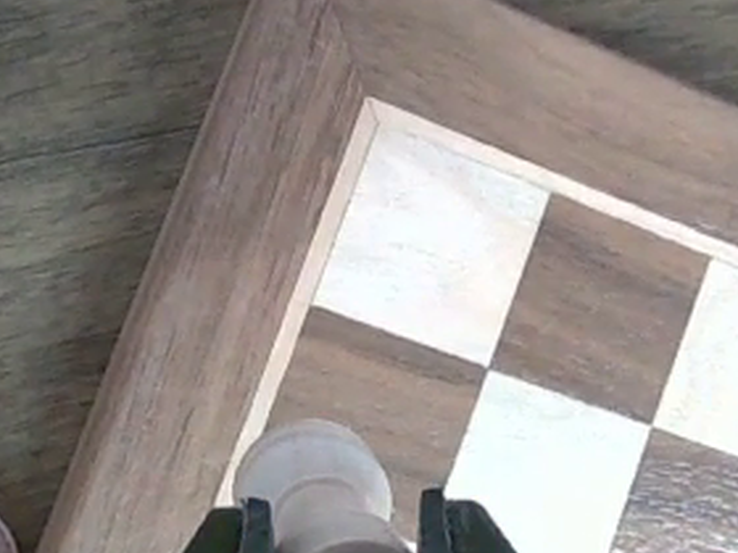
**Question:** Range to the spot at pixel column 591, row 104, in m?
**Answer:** 0.167 m

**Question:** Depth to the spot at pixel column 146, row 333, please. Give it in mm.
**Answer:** 154 mm

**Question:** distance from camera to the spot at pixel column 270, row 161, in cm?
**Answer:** 15.6 cm

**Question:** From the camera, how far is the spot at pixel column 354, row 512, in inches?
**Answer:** 3.7 in

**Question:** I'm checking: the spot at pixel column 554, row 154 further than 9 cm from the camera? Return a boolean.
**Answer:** True

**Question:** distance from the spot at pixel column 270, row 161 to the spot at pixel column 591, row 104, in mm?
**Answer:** 53 mm

